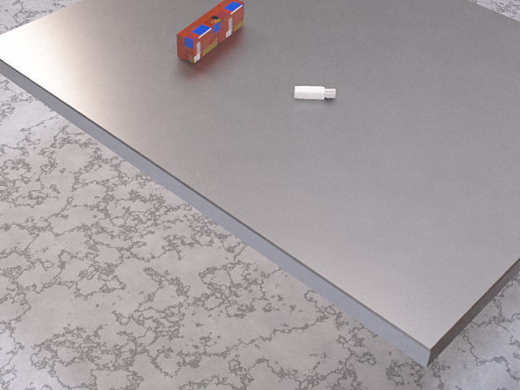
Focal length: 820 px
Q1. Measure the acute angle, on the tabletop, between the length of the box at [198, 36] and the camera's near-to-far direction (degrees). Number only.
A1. 30

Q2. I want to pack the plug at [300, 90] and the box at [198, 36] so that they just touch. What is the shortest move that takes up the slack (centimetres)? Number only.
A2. 15.7

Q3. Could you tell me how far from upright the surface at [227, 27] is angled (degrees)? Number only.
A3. 0

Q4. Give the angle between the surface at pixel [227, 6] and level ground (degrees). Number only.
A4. 0

